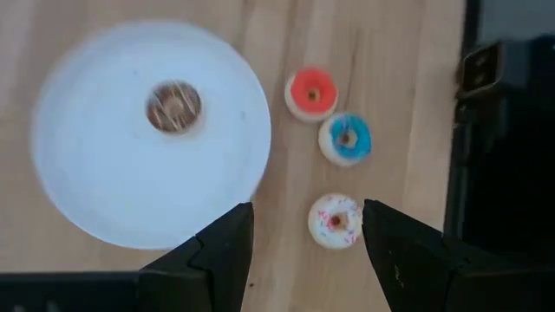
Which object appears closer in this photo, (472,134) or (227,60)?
(227,60)

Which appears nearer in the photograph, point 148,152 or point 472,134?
point 148,152

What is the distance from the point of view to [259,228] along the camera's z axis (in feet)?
0.834

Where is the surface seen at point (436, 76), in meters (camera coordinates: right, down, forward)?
(0.159, -0.084, 0.282)

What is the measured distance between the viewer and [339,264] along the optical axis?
25.8 centimetres

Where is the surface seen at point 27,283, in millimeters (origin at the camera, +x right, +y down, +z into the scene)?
(-32, 16, 35)

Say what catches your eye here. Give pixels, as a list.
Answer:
- tiny white sprinkled ring donut (335,219)

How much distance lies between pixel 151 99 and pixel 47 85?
3.40 inches

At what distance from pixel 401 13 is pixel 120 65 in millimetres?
279

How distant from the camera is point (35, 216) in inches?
9.39

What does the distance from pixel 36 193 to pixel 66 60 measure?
118 millimetres

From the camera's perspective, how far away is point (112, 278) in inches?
1.38

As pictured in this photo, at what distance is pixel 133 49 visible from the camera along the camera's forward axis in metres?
0.251

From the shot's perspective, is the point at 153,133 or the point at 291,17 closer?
the point at 153,133

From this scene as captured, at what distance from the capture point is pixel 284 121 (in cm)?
26.5

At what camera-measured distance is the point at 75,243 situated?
0.785 feet

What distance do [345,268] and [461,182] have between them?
143 millimetres

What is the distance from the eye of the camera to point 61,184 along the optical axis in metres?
0.233
